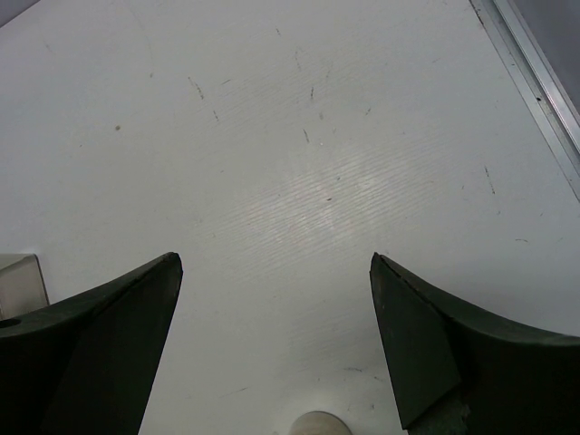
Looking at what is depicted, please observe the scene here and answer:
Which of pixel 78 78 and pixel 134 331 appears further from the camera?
pixel 78 78

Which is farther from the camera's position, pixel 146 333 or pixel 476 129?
pixel 476 129

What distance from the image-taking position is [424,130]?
32.9cm

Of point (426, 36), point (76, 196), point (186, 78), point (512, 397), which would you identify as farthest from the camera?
point (76, 196)

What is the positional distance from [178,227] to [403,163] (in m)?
0.243

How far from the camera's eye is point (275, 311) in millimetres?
354

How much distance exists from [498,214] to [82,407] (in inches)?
12.89

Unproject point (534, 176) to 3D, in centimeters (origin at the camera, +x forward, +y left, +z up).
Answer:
(30.3, -21.0, 4.0)

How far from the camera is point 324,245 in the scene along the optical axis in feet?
1.134

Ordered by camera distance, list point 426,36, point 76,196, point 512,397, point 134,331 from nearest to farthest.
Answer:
point 512,397
point 134,331
point 426,36
point 76,196

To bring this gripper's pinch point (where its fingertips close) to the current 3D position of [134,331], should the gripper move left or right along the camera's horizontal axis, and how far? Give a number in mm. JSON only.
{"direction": "left", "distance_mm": 41}

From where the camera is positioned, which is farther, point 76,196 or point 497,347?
point 76,196

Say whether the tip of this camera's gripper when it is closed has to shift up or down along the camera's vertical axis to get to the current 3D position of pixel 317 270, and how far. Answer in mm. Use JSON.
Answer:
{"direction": "down", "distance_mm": 30}

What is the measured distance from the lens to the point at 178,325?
0.381 meters

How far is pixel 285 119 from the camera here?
365 millimetres

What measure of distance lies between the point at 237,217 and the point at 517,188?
261 millimetres

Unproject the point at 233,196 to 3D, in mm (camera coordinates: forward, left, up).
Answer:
(374, 60, 28)

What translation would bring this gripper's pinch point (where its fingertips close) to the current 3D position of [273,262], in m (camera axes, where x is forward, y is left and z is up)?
(0.209, 0.011, -0.023)

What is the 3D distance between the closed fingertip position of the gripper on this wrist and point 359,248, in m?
0.201

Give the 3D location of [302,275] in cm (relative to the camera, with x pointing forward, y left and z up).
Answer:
(34.9, -1.2, -5.1)

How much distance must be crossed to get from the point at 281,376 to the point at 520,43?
1.282 feet

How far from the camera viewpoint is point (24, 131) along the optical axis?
0.455 m

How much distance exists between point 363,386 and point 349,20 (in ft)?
1.171

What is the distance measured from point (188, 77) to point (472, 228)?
1.097ft

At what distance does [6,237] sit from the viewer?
45.1 cm

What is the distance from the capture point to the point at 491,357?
0.061 metres

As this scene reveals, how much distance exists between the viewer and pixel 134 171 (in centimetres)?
40.8
